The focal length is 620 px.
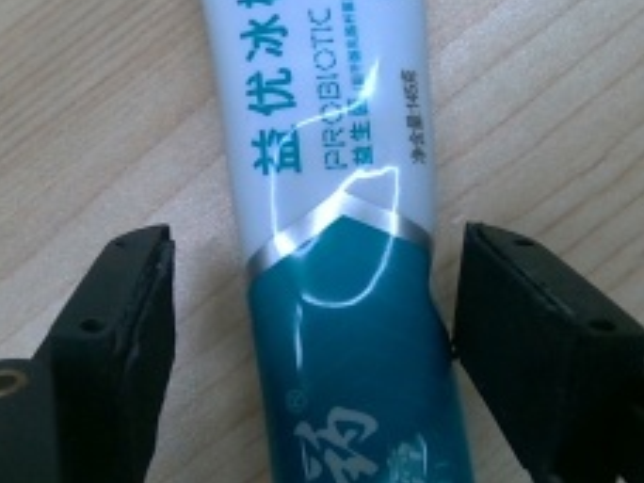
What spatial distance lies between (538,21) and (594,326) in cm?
7.4

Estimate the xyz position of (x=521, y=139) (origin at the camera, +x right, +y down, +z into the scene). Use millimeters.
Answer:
(38, -20, 122)

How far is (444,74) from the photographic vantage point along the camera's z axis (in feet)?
0.406

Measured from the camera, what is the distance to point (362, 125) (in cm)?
10.6

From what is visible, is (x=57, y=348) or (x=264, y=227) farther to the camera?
(x=264, y=227)

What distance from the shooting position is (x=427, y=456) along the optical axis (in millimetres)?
100

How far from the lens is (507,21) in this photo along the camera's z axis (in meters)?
0.124

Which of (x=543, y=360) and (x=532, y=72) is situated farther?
(x=532, y=72)

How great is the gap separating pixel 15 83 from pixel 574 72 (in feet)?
0.371

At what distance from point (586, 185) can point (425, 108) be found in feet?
0.118

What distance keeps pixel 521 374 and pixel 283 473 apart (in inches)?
1.62

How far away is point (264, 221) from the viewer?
4.06 inches

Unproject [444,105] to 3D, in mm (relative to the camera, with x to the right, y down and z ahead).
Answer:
(24, -27, 123)

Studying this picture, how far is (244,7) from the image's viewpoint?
0.357ft

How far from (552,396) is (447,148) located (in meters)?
0.060

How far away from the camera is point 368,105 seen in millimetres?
106

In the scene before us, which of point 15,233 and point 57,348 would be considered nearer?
point 57,348

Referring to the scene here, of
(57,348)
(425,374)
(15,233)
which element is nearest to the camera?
(57,348)

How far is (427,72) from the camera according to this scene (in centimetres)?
11.3

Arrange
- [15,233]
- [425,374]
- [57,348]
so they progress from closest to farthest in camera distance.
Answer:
[57,348] < [425,374] < [15,233]

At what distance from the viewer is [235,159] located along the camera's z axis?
0.348 ft

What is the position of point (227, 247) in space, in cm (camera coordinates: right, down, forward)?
(-1.9, 0.1, 12.2)

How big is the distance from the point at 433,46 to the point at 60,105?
77 mm
